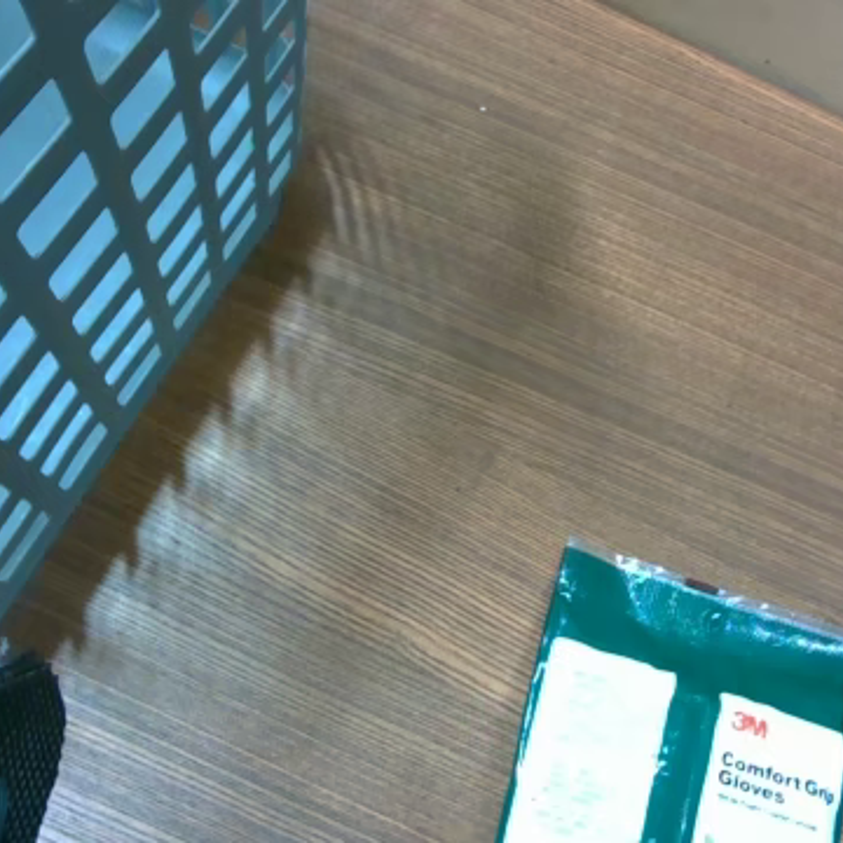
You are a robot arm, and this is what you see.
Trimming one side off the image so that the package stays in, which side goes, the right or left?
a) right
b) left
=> b
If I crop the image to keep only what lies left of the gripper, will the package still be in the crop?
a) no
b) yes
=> a
